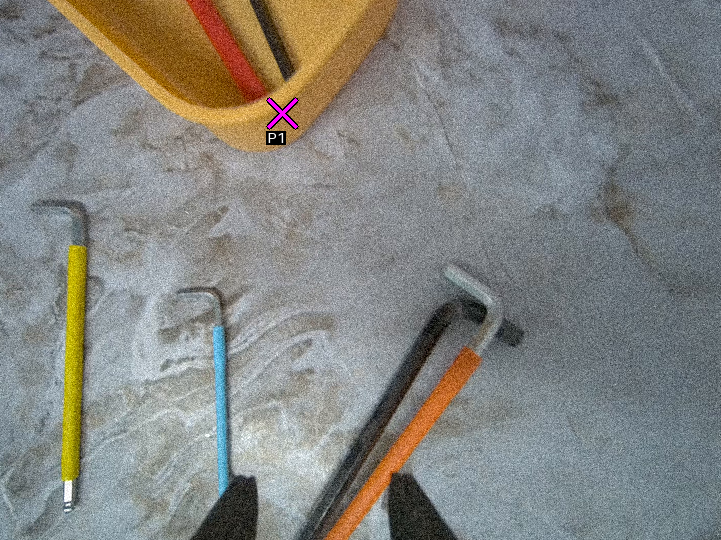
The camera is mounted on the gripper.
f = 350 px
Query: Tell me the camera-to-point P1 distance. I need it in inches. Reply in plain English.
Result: Roughly 6.2 inches.
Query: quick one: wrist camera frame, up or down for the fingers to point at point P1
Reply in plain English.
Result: Up in the wrist-cam view.
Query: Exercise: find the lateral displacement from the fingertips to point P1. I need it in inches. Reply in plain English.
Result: Something like 0.8 inches to the left.
